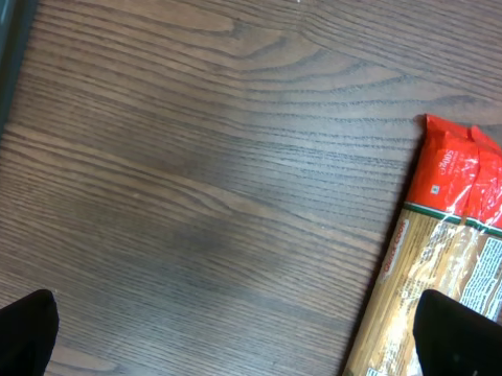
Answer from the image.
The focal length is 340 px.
the long orange-ended spaghetti packet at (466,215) depth along approach from fingertips = 5 in.
the long orange-ended spaghetti packet sideways correction = 6 in right.
